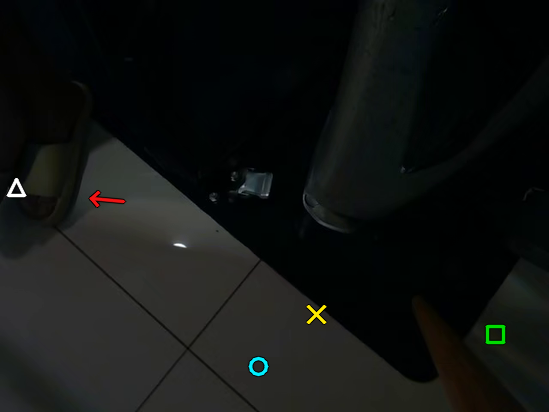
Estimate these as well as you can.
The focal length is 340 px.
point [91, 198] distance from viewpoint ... 58 cm
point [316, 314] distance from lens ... 54 cm
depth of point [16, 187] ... 54 cm
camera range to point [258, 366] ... 53 cm
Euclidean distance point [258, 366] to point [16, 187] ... 48 cm
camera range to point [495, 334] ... 54 cm
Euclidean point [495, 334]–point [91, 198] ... 71 cm
